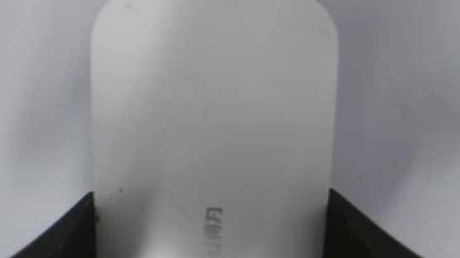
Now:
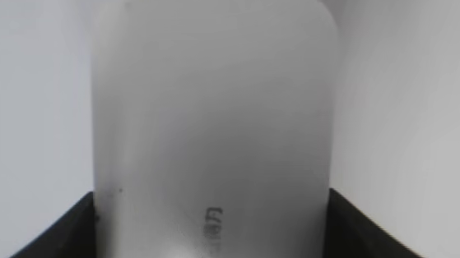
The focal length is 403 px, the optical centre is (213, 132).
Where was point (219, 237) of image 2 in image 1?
moved
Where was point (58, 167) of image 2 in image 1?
out of view
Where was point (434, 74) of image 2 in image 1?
out of view
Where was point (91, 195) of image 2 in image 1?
on the gripper
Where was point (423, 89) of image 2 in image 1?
out of view
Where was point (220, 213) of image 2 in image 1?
moved
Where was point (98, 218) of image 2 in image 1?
on the gripper
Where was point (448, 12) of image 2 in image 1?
out of view
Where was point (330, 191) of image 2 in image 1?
on the gripper
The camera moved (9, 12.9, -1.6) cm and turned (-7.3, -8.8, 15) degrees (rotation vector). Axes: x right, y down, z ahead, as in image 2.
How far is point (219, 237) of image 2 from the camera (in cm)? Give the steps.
Match in image 1: it moved, so can't triangulate
Estimated depth: about 10.6 cm
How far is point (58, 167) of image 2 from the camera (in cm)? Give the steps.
Match in image 1: out of view, so can't triangulate
Estimated depth: about 20.9 cm
